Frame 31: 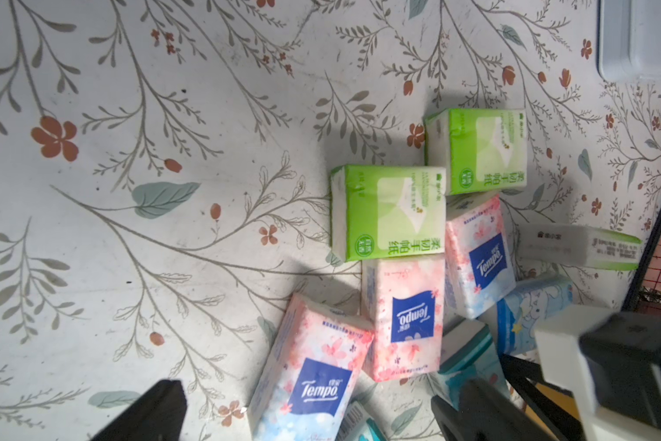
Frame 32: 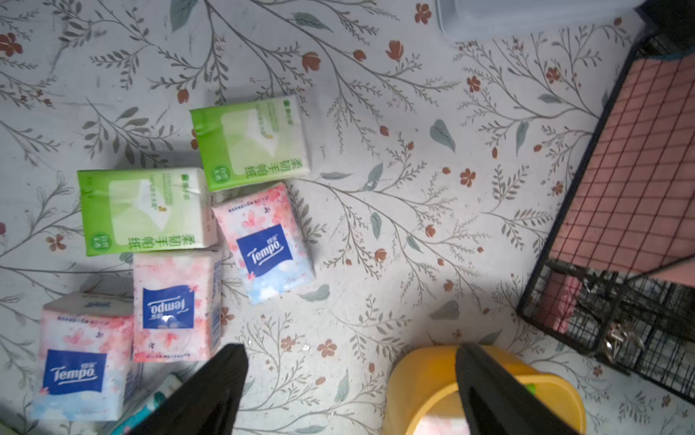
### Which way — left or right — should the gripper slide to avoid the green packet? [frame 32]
right

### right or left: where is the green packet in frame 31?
right

